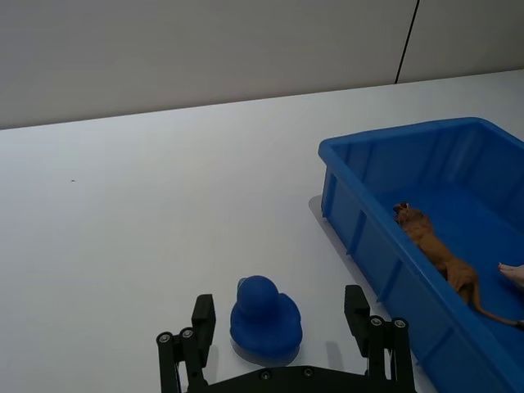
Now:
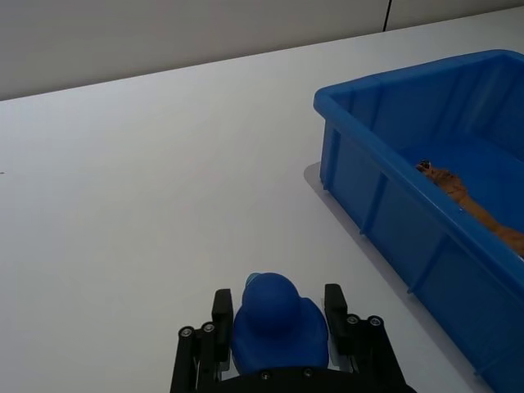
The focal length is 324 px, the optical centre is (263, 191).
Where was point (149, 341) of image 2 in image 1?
[178, 316]
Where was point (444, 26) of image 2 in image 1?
[451, 83]
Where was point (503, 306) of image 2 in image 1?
[430, 309]
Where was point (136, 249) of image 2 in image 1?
[173, 249]
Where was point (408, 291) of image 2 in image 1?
[377, 301]
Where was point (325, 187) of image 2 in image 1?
[324, 215]
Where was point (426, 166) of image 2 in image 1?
[405, 206]
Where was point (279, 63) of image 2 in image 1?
[300, 107]
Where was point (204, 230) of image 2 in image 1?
[225, 240]
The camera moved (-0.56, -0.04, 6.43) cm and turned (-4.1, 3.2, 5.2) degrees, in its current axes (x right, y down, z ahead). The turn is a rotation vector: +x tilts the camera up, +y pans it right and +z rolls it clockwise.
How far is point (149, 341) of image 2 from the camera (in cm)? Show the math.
Same point in image 1: (178, 316)
Lens distortion: small
Corrected for the turn = (178, 316) rotated by (4.1, -3.2, -5.2) degrees = (171, 300)
Parallax in y = 300 - 341 = -41 px
Pixels from centre = 300 - 191 = 109 px
Depth = (focal length * move down - pixels from centre * move ahead) / parallax = (324 * (-0.04) - 109 * 6.43) / (-41) = (-12.96 - 700.87) / (-41) = -713.83 / (-41) = 17.4 cm
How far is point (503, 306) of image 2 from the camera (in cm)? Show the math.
Same point in image 1: (430, 309)
Lens distortion: small
Corrected for the turn = (430, 309) rotated by (4.1, -3.2, -5.2) degrees = (413, 267)
Parallax in x = 413 - 503 = -90 px
Pixels from centre = 413 - 263 = 150 px
Depth = (focal length * move right - pixels from centre * move ahead) / parallax = (324 * (-0.56) - 150 * 6.43) / (-90) = (-181.44 - 964.5) / (-90) = -1145.94 / (-90) = 12.7 cm
